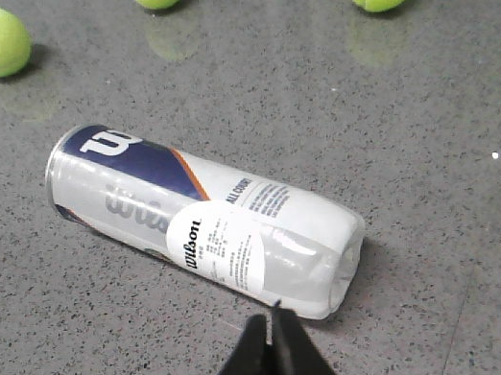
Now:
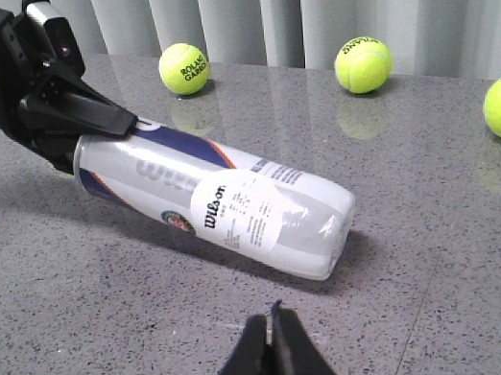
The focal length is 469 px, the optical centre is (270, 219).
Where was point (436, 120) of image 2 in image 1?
[469, 58]
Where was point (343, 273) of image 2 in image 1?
[360, 296]
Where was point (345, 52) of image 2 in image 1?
out of view
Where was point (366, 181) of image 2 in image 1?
[384, 156]
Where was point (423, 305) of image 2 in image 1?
[453, 344]
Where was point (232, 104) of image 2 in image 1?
[218, 25]
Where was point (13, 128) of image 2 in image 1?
moved
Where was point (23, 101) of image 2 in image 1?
moved
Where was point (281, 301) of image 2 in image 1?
hidden
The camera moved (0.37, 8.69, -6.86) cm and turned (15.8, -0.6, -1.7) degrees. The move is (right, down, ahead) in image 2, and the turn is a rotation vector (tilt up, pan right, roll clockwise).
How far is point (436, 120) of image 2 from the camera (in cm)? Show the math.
In image 1: (469, 58)
Lens distortion: small
Corrected for the turn = (469, 58) rotated by (-15.8, 0.6, 1.7) degrees = (467, 198)
Parallax in y = 198 - 120 = 78 px
Pixels from centre = 198 - 219 = -21 px
Depth = (focal length * move down - pixels from centre * move ahead) / parallax = (469 * 8.69 - (-21) * (-6.86)) / 78 = (4075.61 - 144.06) / 78 = 3931.55 / 78 = 50.4 cm
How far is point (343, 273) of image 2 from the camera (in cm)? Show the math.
In image 1: (360, 296)
Lens distortion: small
Corrected for the turn = (360, 296) rotated by (-15.8, 0.6, 1.7) degrees = (369, 442)
Parallax in y = 442 - 273 = 169 px
Pixels from centre = 442 - 219 = 223 px
Depth = (focal length * move down - pixels from centre * move ahead) / parallax = (469 * 8.69 - 223 * (-6.86)) / 169 = (4075.61 - (-1529.78)) / 169 = 5605.39 / 169 = 33.2 cm
